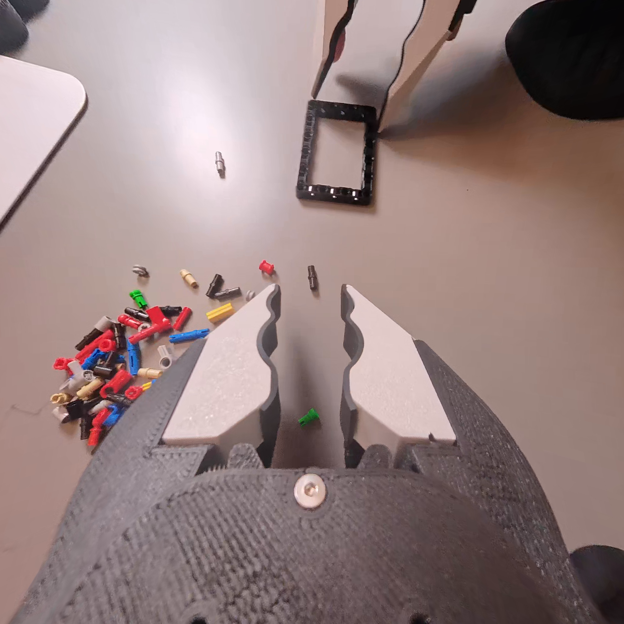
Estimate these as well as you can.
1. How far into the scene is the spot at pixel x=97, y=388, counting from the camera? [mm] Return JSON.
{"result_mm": 150}
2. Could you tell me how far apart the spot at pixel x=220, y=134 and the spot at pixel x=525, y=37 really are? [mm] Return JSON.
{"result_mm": 279}
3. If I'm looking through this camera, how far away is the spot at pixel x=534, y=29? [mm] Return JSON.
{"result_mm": 229}
